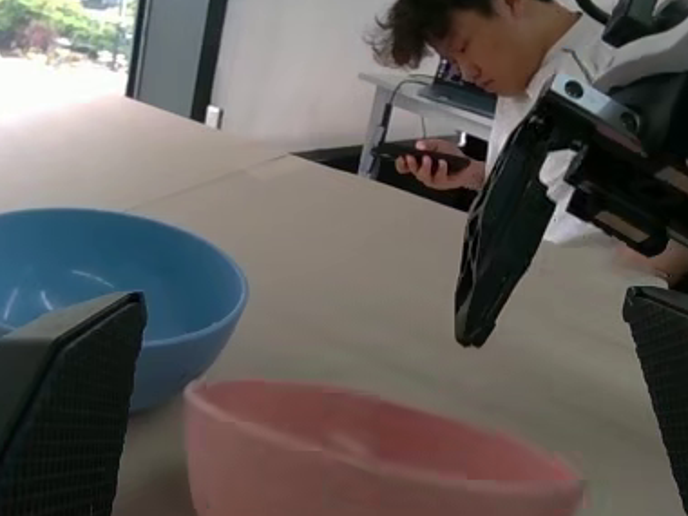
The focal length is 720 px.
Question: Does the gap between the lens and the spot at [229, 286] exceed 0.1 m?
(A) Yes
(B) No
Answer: A

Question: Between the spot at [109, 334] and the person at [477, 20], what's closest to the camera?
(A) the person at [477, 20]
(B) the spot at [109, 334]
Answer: B

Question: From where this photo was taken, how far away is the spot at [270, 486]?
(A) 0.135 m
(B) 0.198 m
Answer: B

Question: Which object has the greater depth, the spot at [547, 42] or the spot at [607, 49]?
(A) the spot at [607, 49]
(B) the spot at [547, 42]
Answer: B

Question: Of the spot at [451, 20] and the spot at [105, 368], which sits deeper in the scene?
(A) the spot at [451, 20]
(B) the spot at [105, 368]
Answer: A

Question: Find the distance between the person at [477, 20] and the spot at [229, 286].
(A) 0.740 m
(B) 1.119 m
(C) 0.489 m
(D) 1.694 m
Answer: A

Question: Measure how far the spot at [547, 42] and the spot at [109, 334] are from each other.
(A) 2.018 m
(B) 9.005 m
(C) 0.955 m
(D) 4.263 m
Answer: C

